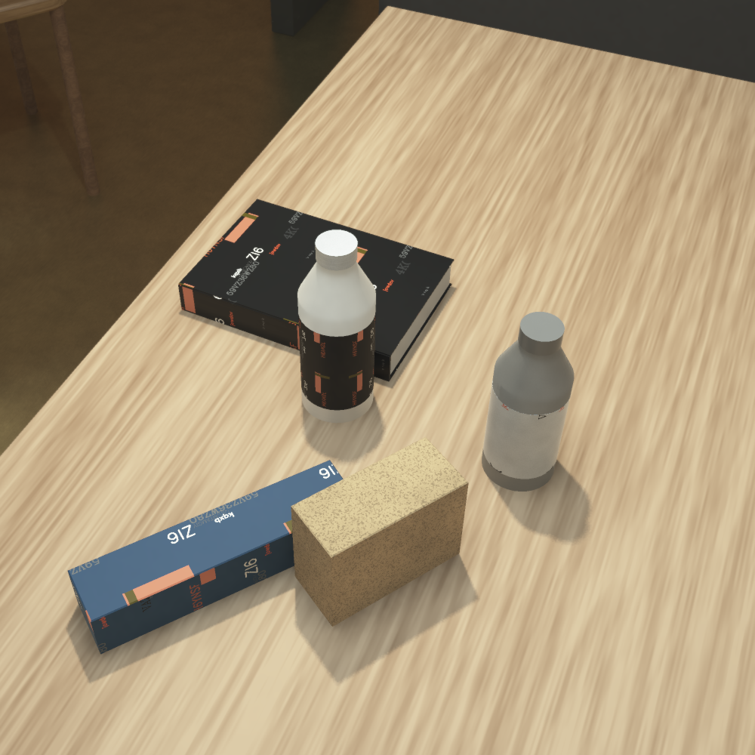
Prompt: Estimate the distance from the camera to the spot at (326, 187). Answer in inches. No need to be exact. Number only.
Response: 42

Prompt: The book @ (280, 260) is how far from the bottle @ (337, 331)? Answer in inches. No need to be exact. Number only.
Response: 7

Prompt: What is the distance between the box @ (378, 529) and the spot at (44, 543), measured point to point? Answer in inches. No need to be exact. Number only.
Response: 10

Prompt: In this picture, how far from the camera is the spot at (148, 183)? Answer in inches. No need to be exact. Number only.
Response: 93

